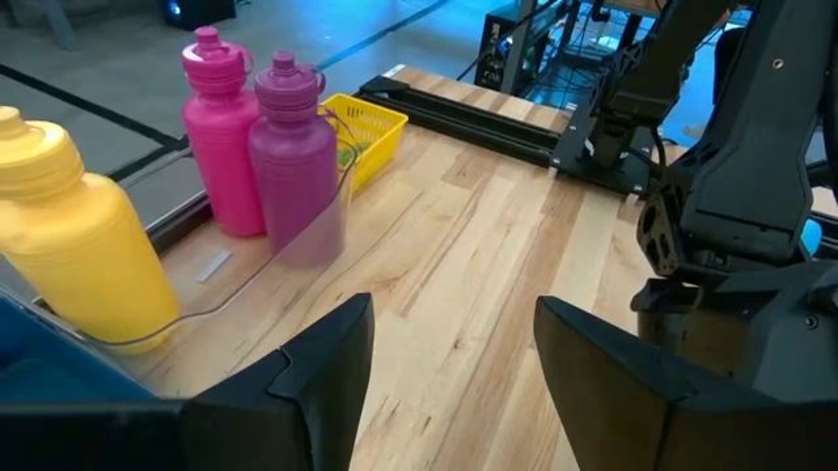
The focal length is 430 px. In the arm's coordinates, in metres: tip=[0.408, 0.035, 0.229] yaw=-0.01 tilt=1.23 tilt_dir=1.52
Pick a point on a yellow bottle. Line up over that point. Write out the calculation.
Yellow bottle: at (73, 241)
Going straight down, the gripper lands: below the image
Gap right in the image ≈ -0.214 m
Gap up in the image ≈ 0.123 m
Image right, in the arm's axes = (cos(yaw), sin(yaw)) = (cos(-0.01), sin(-0.01)) = (1.000, -0.010)
Image up, in the arm's axes = (-sin(yaw), cos(yaw)) = (0.010, 1.000)
Move = gap right · image right + gap up · image up = -0.214 · (1.000, -0.010) + 0.123 · (0.010, 1.000) = (-0.213, 0.125) m
Goal = tip + move = (0.408, 0.035) + (-0.213, 0.125) = (0.195, 0.160) m
Distance to move = √((-0.213)² + 0.125²) = 0.247 m
Lined up before the move (within 0.02 m)? 0.247 ≥ 0.02, so no
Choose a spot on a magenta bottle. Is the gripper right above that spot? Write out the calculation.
Magenta bottle: at (223, 105)
Going straight down, the gripper lands: below the image
Gap right in the image ≈ -0.172 m
Gap up in the image ≈ 0.272 m
Image right, in the arm's axes = (cos(yaw), sin(yaw)) = (cos(-0.01), sin(-0.01)) = (1.000, -0.010)
Image up, in the arm's axes = (-sin(yaw), cos(yaw)) = (0.010, 1.000)
Move = gap right · image right + gap up · image up = -0.172 · (1.000, -0.010) + 0.272 · (0.010, 1.000) = (-0.169, 0.274) m
Goal = tip + move = (0.408, 0.035) + (-0.169, 0.274) = (0.239, 0.309) m
Distance to move = √((-0.169)² + 0.274²) = 0.322 m
Lined up (within 0.02 m)? 0.322 ≥ 0.02, so no
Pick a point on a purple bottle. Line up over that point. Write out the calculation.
Purple bottle: at (292, 135)
Going straight down, the gripper lands: below the image
Gap right in the image ≈ -0.106 m
Gap up in the image ≈ 0.237 m
Image right, in the arm's axes = (cos(yaw), sin(yaw)) = (cos(-0.01), sin(-0.01)) = (1.000, -0.010)
Image up, in the arm's axes = (-sin(yaw), cos(yaw)) = (0.010, 1.000)
Move = gap right · image right + gap up · image up = -0.106 · (1.000, -0.010) + 0.237 · (0.010, 1.000) = (-0.104, 0.238) m
Goal = tip + move = (0.408, 0.035) + (-0.104, 0.238) = (0.304, 0.273) m
Distance to move = √((-0.104)² + 0.238²) = 0.260 m
Lined up before the move (within 0.02 m)? 0.260 ≥ 0.02, so no
